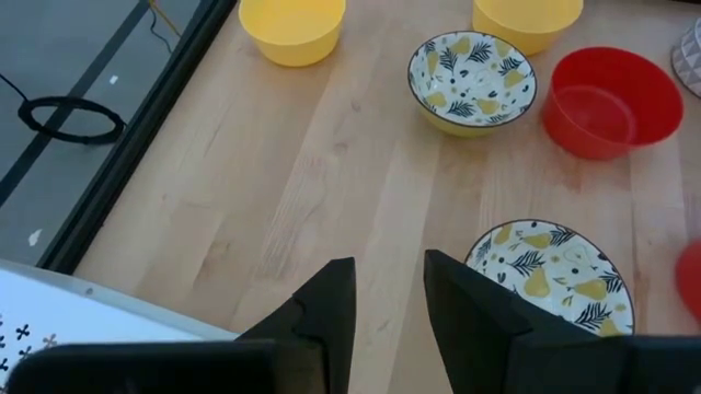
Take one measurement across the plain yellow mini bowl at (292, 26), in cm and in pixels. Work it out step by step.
Physical size ≈ 10.2 cm
Edge pixels: (249, 33), (338, 33)
Size in pixels = 338 − 249 = 89 px
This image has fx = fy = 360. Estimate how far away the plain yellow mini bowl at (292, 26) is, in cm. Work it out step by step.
Distance = focal length × physical size ÷ size in pixels = 360 × 10.2 ÷ 89 = 41.3 cm
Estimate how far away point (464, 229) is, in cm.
33.5
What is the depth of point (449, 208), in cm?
34.4
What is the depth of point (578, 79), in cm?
38.5
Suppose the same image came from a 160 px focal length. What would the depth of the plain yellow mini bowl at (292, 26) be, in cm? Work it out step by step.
Distance = focal length × physical size ÷ size in pixels = 160 × 10.2 ÷ 89 = 18.3 cm
